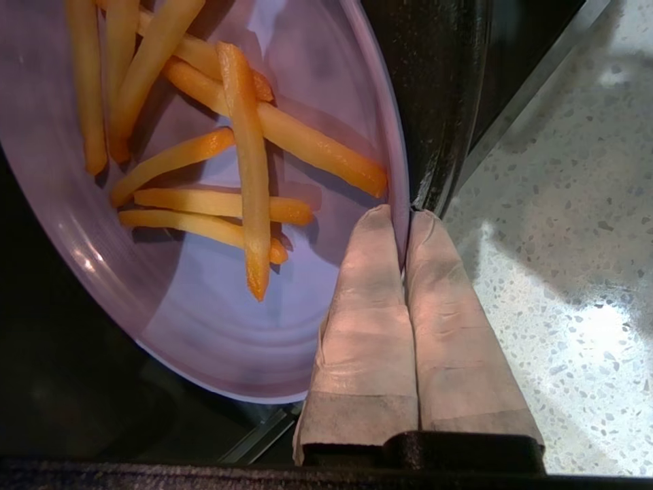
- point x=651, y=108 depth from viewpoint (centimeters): 14.1
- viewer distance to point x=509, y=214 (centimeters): 18.3
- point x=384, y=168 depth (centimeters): 12.8
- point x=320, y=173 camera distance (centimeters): 15.2
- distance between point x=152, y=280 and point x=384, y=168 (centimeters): 13.8
